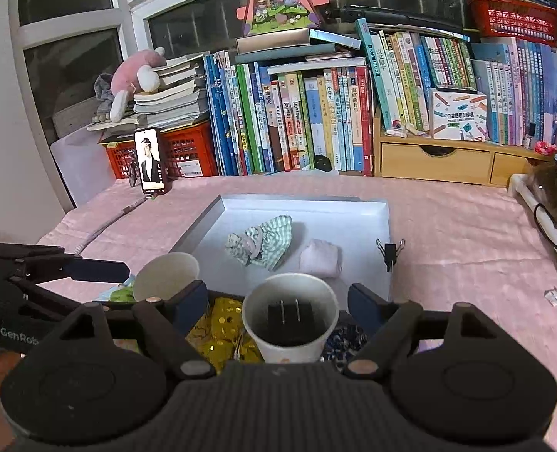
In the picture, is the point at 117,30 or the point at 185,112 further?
the point at 117,30

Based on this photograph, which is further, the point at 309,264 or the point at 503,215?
the point at 503,215

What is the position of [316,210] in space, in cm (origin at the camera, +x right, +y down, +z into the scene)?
(6.3, -2.6, 47.8)

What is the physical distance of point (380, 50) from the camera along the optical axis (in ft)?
1.56

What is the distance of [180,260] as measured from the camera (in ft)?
0.96

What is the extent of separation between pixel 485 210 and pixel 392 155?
213 millimetres

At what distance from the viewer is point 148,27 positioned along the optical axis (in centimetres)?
72.4

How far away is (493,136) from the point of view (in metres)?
0.44

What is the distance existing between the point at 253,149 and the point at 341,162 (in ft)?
0.68

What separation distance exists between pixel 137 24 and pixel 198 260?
2.826 feet

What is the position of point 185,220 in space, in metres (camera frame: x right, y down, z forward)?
(-0.177, -0.009, 0.527)

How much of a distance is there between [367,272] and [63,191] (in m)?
0.77

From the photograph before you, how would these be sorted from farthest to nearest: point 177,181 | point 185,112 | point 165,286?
1. point 177,181
2. point 185,112
3. point 165,286

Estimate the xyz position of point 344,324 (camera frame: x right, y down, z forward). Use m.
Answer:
(0.060, 0.090, 0.247)

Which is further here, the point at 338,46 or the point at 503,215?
the point at 338,46

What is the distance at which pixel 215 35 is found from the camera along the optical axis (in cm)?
76.8

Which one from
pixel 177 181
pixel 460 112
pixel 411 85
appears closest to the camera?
pixel 460 112

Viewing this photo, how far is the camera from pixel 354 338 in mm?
233

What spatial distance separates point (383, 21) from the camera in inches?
17.36

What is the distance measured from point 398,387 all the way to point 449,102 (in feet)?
1.82

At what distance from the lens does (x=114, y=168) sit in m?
0.77

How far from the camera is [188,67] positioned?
56.0 cm
